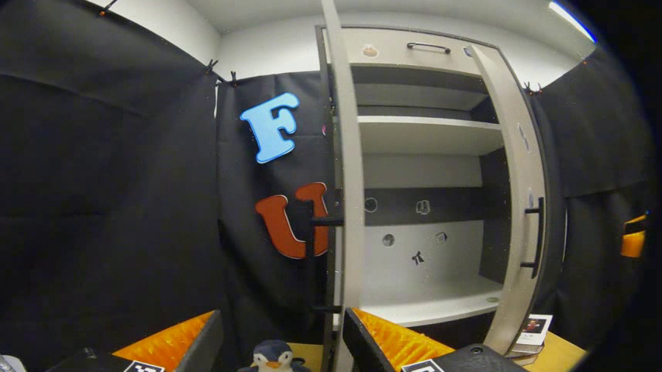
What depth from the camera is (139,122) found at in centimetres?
58.3

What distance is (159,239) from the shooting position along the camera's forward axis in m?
0.639

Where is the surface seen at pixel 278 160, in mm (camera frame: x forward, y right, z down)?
(1032, -216, -122)

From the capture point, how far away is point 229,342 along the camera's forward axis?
0.873 metres

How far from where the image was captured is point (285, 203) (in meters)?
1.022

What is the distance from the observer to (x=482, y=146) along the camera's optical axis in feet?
1.938

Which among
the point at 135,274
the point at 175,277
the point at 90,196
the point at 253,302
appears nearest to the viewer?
the point at 90,196

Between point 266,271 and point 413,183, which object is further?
point 266,271

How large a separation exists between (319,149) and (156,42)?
828 mm

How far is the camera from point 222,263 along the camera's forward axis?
945 millimetres

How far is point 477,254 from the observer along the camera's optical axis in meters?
0.671

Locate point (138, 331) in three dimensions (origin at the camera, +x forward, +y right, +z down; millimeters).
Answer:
(466, -570, 503)

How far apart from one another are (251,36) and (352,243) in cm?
192.0

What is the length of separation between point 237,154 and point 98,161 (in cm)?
61.3

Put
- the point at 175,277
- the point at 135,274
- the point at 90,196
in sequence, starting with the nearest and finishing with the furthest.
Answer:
the point at 90,196 → the point at 135,274 → the point at 175,277

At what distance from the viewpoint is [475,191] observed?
2.257ft

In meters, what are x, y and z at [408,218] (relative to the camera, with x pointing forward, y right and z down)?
(0.675, 0.218, 0.097)

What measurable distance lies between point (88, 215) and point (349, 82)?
26.89 inches

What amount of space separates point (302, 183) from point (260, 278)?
0.504 m

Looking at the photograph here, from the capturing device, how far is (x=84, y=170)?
0.401 metres

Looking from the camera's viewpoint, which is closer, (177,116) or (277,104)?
(177,116)

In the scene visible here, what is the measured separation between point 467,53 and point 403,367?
669 millimetres

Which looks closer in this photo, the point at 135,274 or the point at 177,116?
the point at 135,274
